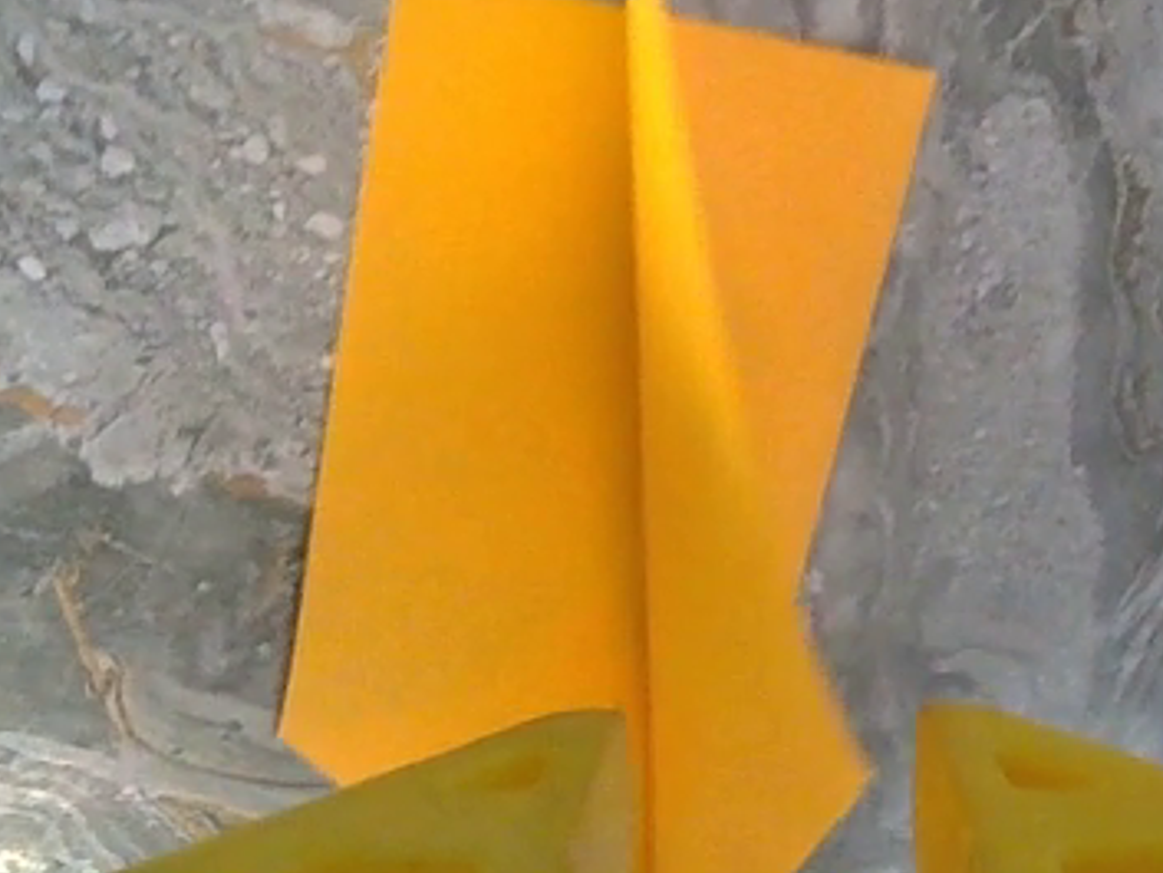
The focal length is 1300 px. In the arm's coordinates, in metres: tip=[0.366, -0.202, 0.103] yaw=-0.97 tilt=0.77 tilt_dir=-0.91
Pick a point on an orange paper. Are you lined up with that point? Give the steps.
Orange paper: pixel (634, 205)
Where the gripper would land, going straight down: (252, 387)
Gap right in the image ≈ 0.055 m
Gap up in the image ≈ 0.010 m
Image right, in the arm's axes = (cos(yaw), sin(yaw)) = (cos(-0.97), sin(-0.97)) = (0.565, -0.825)
Image up, in the arm's axes = (-sin(yaw), cos(yaw)) = (0.825, 0.565)
Move = gap right × image right + gap up × image up = 0.055 × (0.565, -0.825) + 0.010 × (0.825, 0.565) = (0.039, -0.040) m
New position = tip + move = (0.366, -0.202) + (0.039, -0.040) = (0.405, -0.242) m
Distance to move = √(0.039² + (-0.040)²) = 0.056 m
Lined up (within 0.02 m)? 0.056 ≥ 0.02, so no
